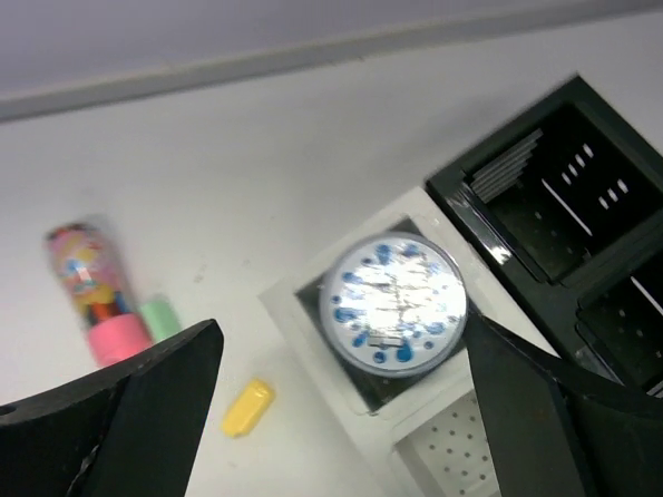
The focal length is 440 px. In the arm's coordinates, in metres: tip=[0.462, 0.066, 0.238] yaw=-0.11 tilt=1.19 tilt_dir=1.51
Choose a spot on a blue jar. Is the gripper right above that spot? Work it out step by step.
Blue jar: pixel (392, 301)
Where the gripper would land: (358, 344)
Offset right in the picture ≈ 0.014 m
Offset up in the picture ≈ 0.019 m
Picture right, in the arm's axes = (cos(yaw), sin(yaw)) = (cos(-0.11), sin(-0.11)) = (0.994, -0.110)
Picture up, in the arm's axes = (-sin(yaw), cos(yaw)) = (0.110, 0.994)
Move = offset right · picture right + offset up · picture up = 0.014 · (0.994, -0.110) + 0.019 · (0.110, 0.994) = (0.016, 0.017) m
Target = tip + move = (0.462, 0.066) + (0.016, 0.017) = (0.478, 0.083) m
Distance to move = √(0.016² + 0.017²) = 0.023 m
Lined up (within 0.02 m)? 0.023 ≥ 0.02, so no
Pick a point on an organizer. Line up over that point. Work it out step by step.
Organizer: pixel (446, 457)
Where the gripper would land: (358, 344)
Offset right in the picture ≈ 0.041 m
Offset up in the picture ≈ -0.059 m
Picture right, in the arm's axes = (cos(yaw), sin(yaw)) = (cos(-0.11), sin(-0.11)) = (0.994, -0.110)
Picture up, in the arm's axes = (-sin(yaw), cos(yaw)) = (0.110, 0.994)
Move = offset right · picture right + offset up · picture up = 0.041 · (0.994, -0.110) + (-0.059) · (0.110, 0.994) = (0.034, -0.063) m
Target = tip + move = (0.462, 0.066) + (0.034, -0.063) = (0.496, 0.003) m
Distance to move = √(0.034² + (-0.063)²) = 0.072 m
Lined up to begin with (within 0.02 m)? 0.072 ≥ 0.02, so no
